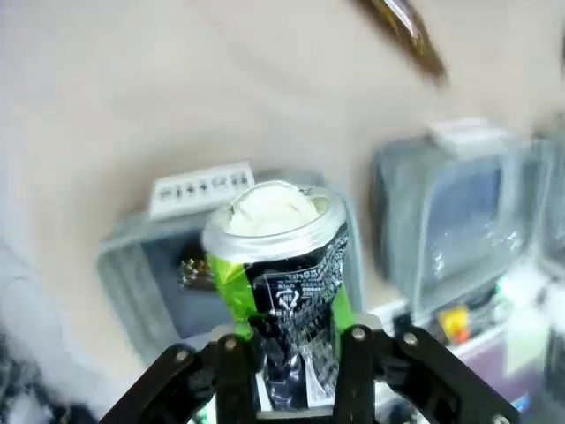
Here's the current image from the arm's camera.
Between the spot at x=547, y=298 and the spot at x=328, y=33, the lens is nearest to the spot at x=328, y=33.
The spot at x=51, y=334 has a depth from the camera of 37.7 cm.
The spot at x=401, y=60 sits 37.2 cm from the camera.
Measured from the camera, the spot at x=538, y=201 is 41.3 cm away.
From where the picture was taken, the spot at x=487, y=79 is about 41.0 cm away.
Measured in 3D, the distance from the spot at x=401, y=60 to the spot at x=487, y=79 is 17.8 cm.
